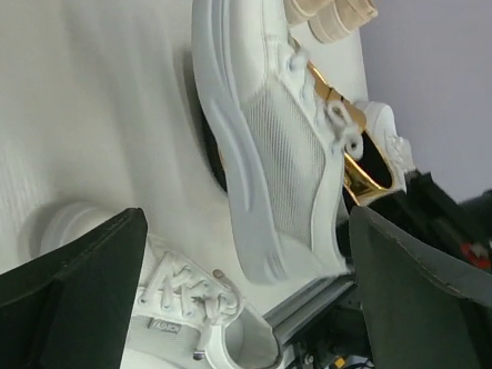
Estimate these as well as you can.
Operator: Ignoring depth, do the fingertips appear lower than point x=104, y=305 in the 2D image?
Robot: no
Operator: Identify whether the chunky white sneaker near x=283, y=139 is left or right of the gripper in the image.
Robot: right
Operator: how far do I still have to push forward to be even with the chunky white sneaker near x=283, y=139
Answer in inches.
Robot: ~3.9 inches
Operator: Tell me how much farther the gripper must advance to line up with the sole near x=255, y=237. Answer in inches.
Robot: ~2.8 inches
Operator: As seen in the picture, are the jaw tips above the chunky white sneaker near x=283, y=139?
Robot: no
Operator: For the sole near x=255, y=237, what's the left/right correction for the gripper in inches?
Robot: 0.3 inches right
